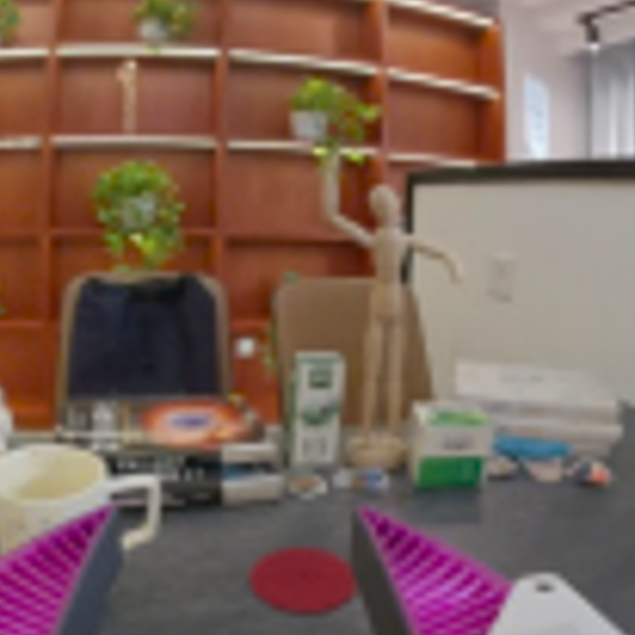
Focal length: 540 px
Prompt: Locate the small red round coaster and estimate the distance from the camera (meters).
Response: x=299, y=576, 0.42 m

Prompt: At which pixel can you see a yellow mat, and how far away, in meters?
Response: Not found

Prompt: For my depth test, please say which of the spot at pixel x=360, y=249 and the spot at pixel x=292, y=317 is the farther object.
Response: The spot at pixel x=360, y=249

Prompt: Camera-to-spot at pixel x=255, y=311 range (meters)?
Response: Approximately 2.72 m

